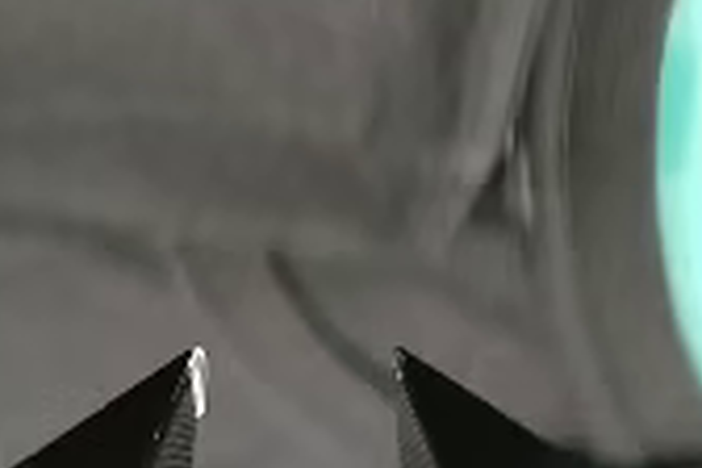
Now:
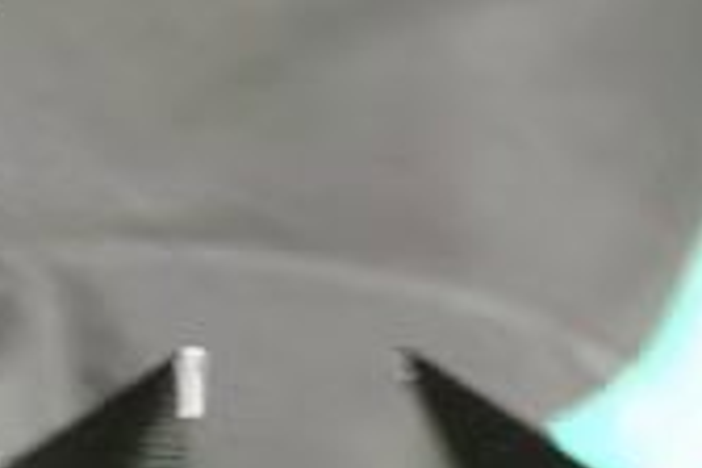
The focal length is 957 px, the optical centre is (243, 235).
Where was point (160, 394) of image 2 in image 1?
on the gripper
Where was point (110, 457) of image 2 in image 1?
on the gripper
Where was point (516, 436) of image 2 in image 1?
on the gripper
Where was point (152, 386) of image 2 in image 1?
on the gripper
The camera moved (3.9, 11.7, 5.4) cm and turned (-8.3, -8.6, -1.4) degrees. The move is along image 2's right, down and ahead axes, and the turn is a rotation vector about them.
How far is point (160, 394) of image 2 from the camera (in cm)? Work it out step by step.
Match in image 1: it moves with the camera, so can't triangulate
Depth ~ 14.6 cm
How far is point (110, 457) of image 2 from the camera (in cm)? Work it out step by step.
Match in image 1: it moves with the camera, so can't triangulate
Depth ~ 12.3 cm
